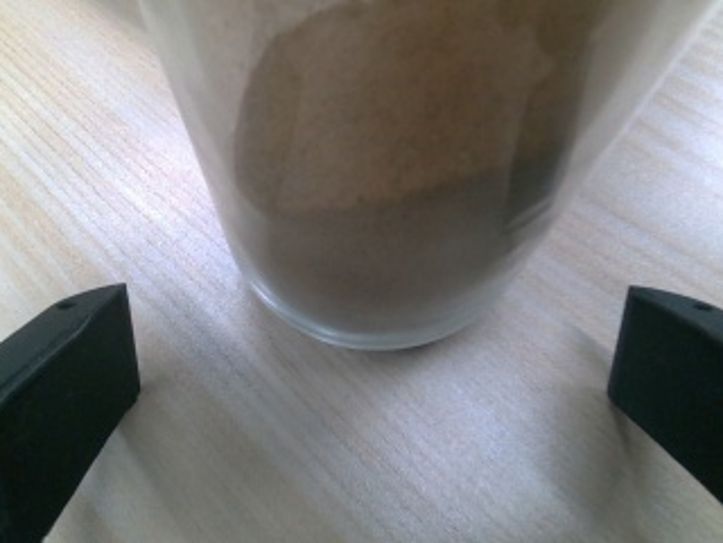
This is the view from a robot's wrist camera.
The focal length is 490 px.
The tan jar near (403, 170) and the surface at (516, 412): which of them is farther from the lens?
surface at (516, 412)
